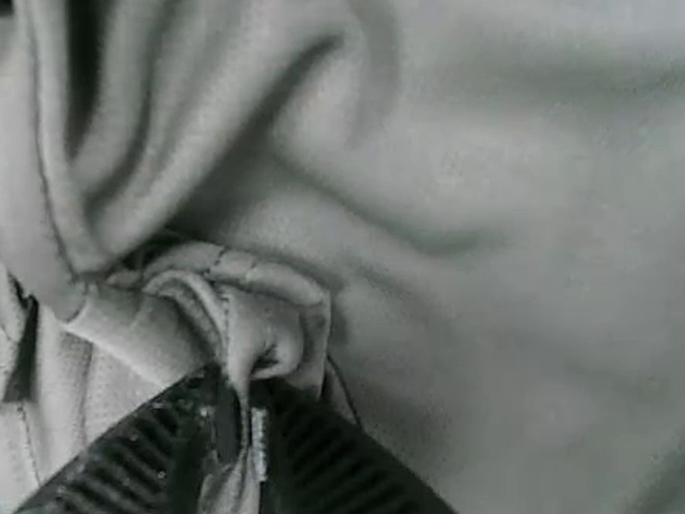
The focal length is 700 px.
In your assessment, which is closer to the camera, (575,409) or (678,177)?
(678,177)

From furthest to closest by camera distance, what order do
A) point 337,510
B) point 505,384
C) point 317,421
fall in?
1. point 505,384
2. point 317,421
3. point 337,510

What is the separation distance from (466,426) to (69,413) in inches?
3.24

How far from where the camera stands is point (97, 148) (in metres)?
0.12

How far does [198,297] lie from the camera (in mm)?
130

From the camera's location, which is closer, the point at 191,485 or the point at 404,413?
the point at 191,485

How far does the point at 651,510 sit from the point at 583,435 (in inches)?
0.93

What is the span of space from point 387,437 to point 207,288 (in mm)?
51

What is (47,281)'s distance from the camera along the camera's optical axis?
12.4 centimetres

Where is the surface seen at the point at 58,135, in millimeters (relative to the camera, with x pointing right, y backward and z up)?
(-47, -114, 20)

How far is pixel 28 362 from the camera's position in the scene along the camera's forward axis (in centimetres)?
13.9

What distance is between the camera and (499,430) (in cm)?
14.7

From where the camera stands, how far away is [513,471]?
0.496ft

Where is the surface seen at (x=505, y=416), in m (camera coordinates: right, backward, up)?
(0.033, -0.146, -0.033)

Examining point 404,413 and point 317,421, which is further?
point 404,413

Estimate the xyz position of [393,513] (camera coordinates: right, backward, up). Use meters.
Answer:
(0.007, -0.094, -0.034)

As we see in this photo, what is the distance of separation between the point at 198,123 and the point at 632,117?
6.9cm

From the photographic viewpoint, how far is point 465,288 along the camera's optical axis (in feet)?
0.43

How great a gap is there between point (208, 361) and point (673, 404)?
9.1 cm

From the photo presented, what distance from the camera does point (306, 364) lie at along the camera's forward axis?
0.448 ft

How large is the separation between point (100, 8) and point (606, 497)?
0.14 meters

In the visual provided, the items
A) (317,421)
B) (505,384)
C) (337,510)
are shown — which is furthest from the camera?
(505,384)

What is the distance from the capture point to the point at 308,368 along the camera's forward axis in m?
0.14
